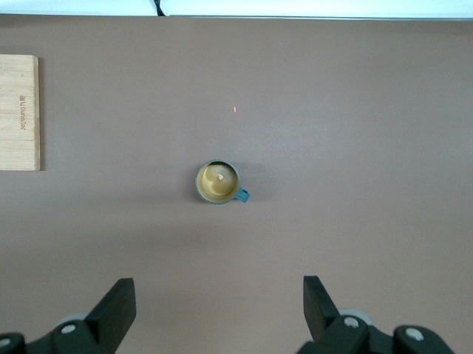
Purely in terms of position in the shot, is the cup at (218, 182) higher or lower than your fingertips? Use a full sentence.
In the shot, the cup at (218, 182) appears higher than the fingertips.
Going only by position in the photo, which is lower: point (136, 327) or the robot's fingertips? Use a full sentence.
Point (136, 327) is lower in the photo.
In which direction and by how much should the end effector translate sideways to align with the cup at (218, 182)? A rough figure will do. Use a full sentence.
To line the gripper up with the cup at (218, 182), it needs to move 1 in to the left.
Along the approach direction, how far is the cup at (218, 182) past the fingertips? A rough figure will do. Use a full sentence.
Projected onto the approach axis, the distance from the fingertips to the cup at (218, 182) comes to 17 in.
